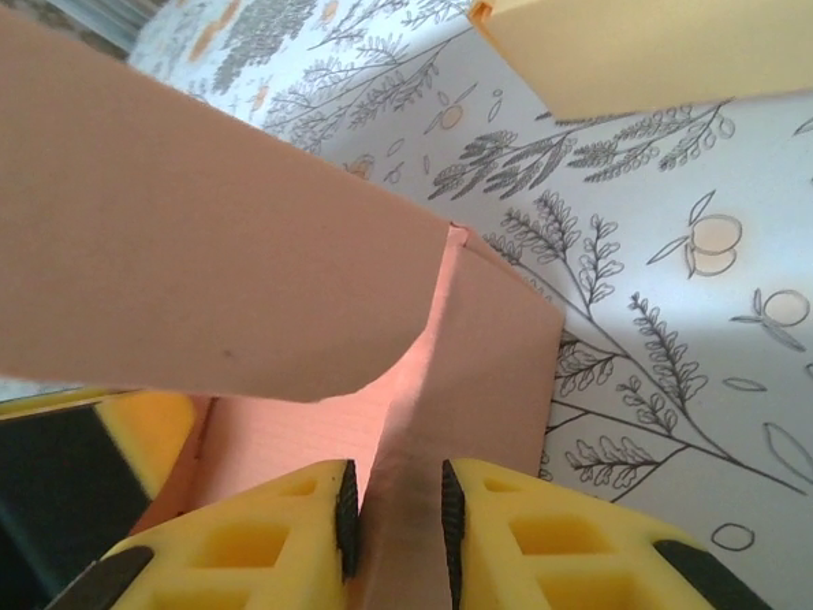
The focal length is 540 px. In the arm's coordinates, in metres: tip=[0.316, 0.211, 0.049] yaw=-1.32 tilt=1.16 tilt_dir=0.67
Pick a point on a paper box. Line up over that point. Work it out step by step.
Paper box: pixel (607, 34)
Spot straight below the gripper: (401, 484)
Gap right in the picture ≈ 0.054 m
Gap up in the picture ≈ 0.085 m
Picture right, in the arm's axes = (cos(yaw), sin(yaw)) = (cos(-1.32), sin(-1.32)) = (0.248, -0.969)
Picture up, in the arm's axes = (-sin(yaw), cos(yaw)) = (0.969, 0.248)
Move = gap right · picture right + gap up · picture up = 0.054 · (0.248, -0.969) + 0.085 · (0.969, 0.248) = (0.096, -0.031) m
Goal = tip + move = (0.316, 0.211) + (0.096, -0.031) = (0.412, 0.180) m
Length of the move = √(0.096² + (-0.031)²) = 0.101 m
Lined up before the move (within 0.02 m)? 0.101 ≥ 0.02, so no
